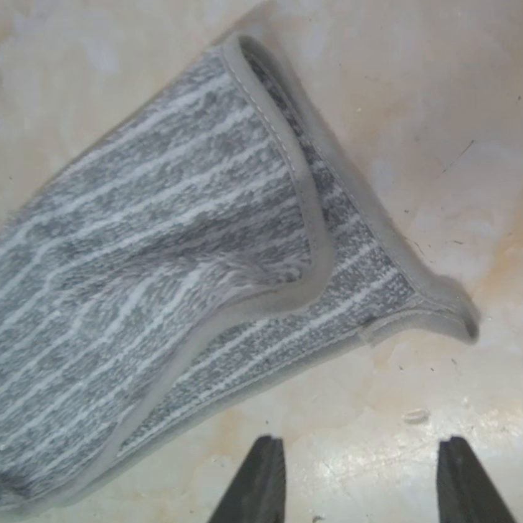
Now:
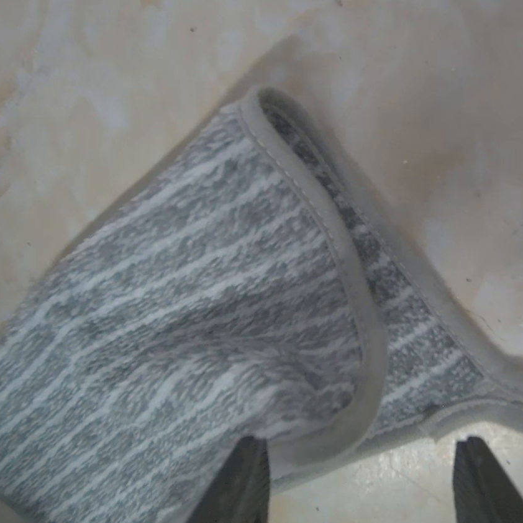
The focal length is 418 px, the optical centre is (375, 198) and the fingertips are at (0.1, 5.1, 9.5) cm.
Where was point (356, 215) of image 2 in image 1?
[316, 153]
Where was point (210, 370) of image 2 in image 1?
[180, 271]
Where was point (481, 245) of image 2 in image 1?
[418, 181]
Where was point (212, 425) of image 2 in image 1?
[177, 329]
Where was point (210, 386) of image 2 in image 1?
[178, 285]
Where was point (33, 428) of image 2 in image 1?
[0, 351]
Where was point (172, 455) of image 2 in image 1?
[137, 370]
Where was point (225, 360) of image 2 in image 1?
[194, 264]
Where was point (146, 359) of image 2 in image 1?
[120, 274]
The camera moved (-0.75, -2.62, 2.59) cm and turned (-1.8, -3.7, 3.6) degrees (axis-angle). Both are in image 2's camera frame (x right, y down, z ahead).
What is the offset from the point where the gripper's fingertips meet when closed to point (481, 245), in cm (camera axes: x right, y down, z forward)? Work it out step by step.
Match in image 1: (418, 181)
Lens distortion: small
Corrected for the turn = (418, 181) rotated by (1.8, 3.7, -3.6) degrees = (444, 164)
Shift in y = 164 − 245 = -81 px
Pixels from centre = 164 − 198 = -34 px
Depth = (focal length × move down − pixels from centre × move ahead) ÷ shift = (418 × (-2.62) − (-34) × 2.59) ÷ (-81) = (-1095.16 − (-88.06)) ÷ (-81) = -1007.1 ÷ (-81) = 12.4 cm
Right of the camera = (x − centre x) × depth ÷ focal length = (481 − 375) × 12.4 ÷ 418 = 3.1 cm
Down from the camera = (y − centre y) × depth ÷ focal length = (245 − 198) × 12.4 ÷ 418 = 1.4 cm
Offset = (right, down, depth) − fingertips = (3.1, 1.4, 12.4) − (0.1, 5.1, 9.5) = (3.0, -3.7, 2.9) cm
Would the fingertips close on that exact spot? no
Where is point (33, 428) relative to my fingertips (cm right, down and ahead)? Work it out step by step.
Match in image 1: (0, 351)
Lens distortion: small
Corrected for the turn = (0, 351) rotated by (1.8, 3.7, -3.6) degrees = (59, 350)
Shift in y = 350 − 428 = -78 px
Pixels from centre = 350 − 198 = 152 px
Depth = (focal length × move down − pixels from centre × move ahead) ÷ shift = (418 × (-2.62) − 152 × 2.59) ÷ (-78) = (-1095.16 − 393.68) ÷ (-78) = -1488.84 ÷ (-78) = 19.1 cm
Right of the camera ≈ -15.7 cm
Down from the camera ≈ 9.8 cm
Offset = (right, down, depth) − fingertips = (-15.7, 9.8, 19.1) − (0.1, 5.1, 9.5) = (-15.8, 4.7, 9.6) cm
Would the fingertips close on that exact spot? no
